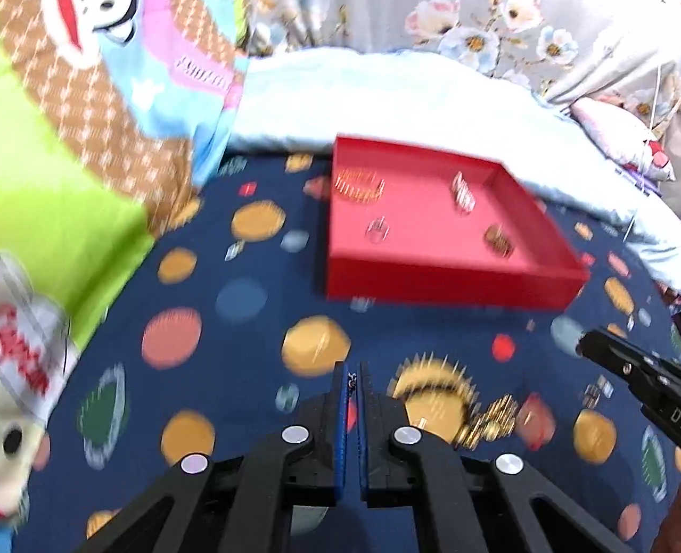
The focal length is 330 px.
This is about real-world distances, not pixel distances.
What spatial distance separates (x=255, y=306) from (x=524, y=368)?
221 millimetres

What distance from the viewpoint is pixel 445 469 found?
6.2 cm

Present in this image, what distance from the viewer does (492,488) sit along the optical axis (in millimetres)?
57

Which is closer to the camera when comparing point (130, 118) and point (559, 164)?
point (130, 118)

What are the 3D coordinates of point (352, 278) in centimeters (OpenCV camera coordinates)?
(0.9, 0.1, 24.1)

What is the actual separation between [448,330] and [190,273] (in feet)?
0.726

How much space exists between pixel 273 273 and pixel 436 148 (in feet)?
0.924

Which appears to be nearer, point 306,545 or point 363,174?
point 306,545

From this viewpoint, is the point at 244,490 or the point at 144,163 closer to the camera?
the point at 244,490

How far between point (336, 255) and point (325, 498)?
17.4 centimetres

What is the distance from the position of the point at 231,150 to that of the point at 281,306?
0.290 m

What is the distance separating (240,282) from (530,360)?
25.0 cm

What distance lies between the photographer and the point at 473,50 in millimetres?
902

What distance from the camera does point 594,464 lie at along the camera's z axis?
16.4cm

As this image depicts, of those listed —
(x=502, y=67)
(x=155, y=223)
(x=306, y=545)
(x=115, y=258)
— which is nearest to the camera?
(x=306, y=545)

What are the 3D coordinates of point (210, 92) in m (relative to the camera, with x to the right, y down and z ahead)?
(-0.205, -0.288, 0.424)

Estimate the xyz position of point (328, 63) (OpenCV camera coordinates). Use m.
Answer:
(-0.040, -0.634, 0.827)

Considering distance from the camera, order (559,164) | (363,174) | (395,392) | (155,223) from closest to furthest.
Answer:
(395,392), (155,223), (363,174), (559,164)

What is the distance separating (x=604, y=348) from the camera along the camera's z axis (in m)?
0.142

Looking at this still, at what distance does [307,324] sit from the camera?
241mm

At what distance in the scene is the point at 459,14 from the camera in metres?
0.795

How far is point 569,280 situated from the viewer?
0.241m

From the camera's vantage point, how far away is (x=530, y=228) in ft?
1.120
